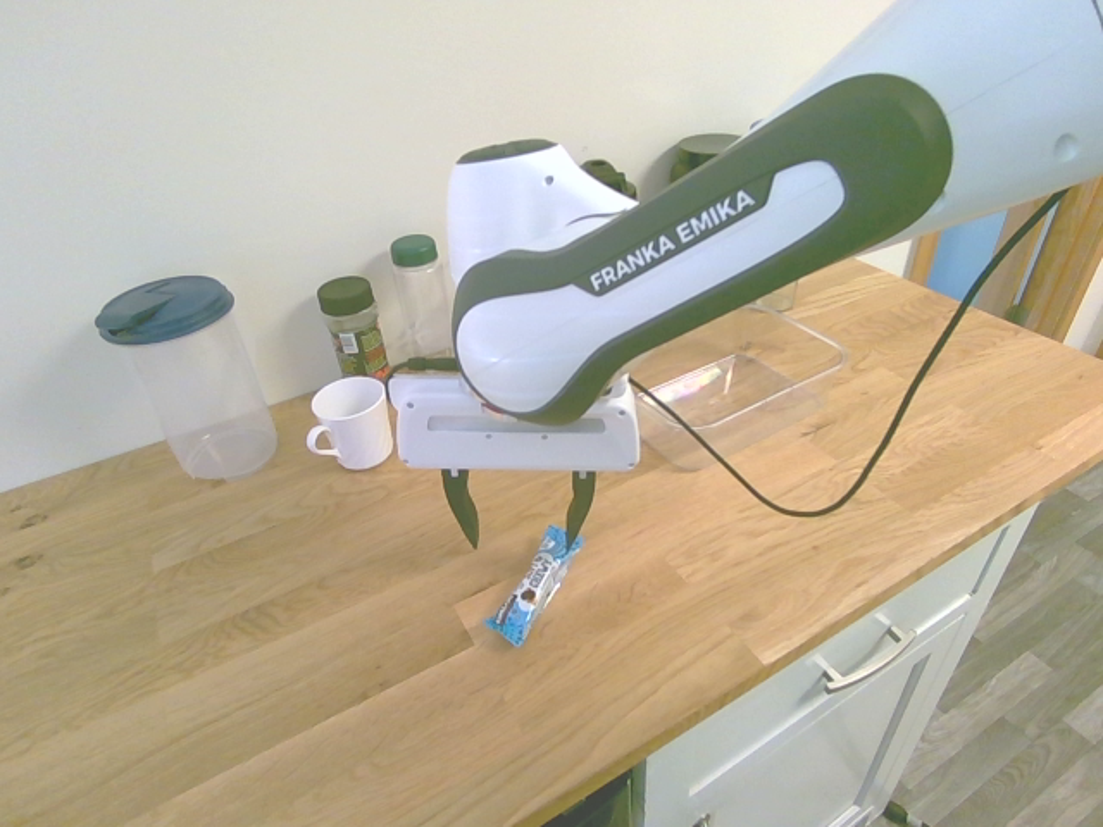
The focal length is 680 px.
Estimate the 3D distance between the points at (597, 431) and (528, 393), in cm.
19.2
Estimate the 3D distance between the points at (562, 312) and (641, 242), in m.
0.053
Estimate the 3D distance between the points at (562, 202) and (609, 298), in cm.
13.2
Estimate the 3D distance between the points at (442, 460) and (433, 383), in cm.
6.8
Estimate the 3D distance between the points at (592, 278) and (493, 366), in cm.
7.3
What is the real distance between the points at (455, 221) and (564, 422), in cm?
16.5
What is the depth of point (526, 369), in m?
0.343
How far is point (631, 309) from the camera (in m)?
0.311
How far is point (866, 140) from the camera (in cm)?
24.5
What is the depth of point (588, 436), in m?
0.538
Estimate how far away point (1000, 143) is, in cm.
24.6
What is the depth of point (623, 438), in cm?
53.5
